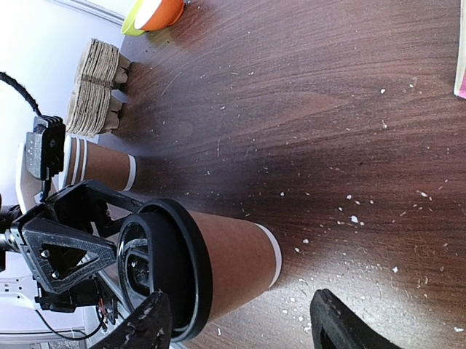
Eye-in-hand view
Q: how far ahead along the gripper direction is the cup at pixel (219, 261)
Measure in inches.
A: 1.4 in
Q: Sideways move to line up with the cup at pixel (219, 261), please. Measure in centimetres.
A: left 1.1 cm
